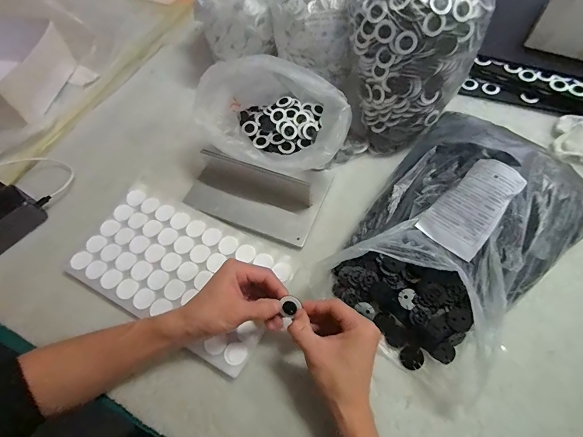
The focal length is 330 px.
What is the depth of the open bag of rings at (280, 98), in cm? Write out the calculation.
Edges: (194, 113), (351, 113)
True span ≈ 23.3 cm
Apparent span = 351 - 194 = 157 px
Distance from the camera = focal length · true span / apparent span = 330 · 23.3 / 157 = 49.0 cm
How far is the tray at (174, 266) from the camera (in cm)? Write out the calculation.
Edges: (98, 228), (263, 333)
True span ≈ 27.2 cm
Apparent span = √((263 - 98)² + (333 - 228)²) = 196 px
Distance from the camera = focal length · true span / apparent span = 330 · 27.2 / 196 = 45.8 cm
